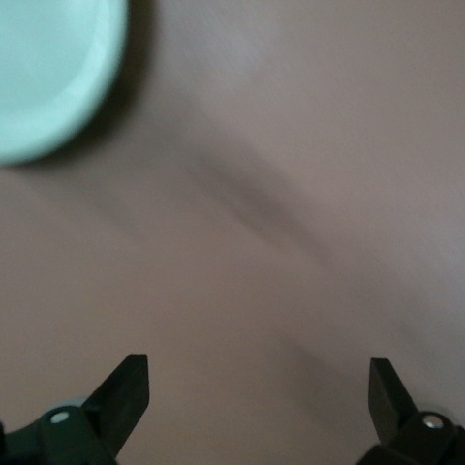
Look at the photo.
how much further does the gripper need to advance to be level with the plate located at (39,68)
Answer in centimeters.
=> around 9.0 cm
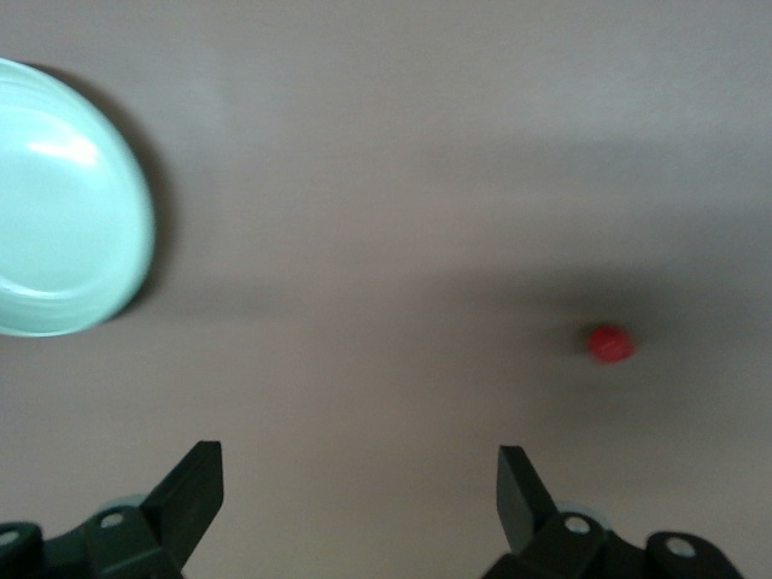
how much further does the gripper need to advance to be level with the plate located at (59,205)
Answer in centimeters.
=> around 19.4 cm
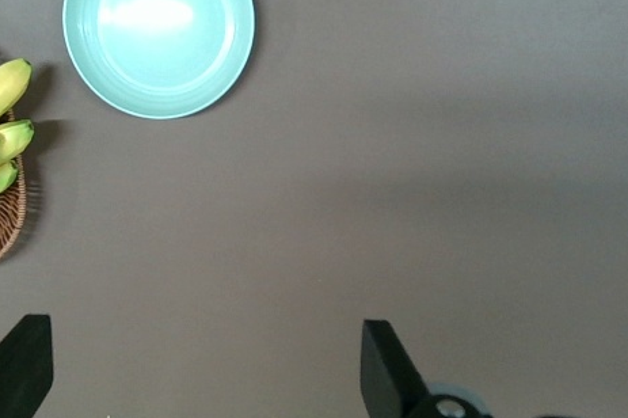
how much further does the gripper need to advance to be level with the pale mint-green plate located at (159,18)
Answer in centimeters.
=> around 40.6 cm
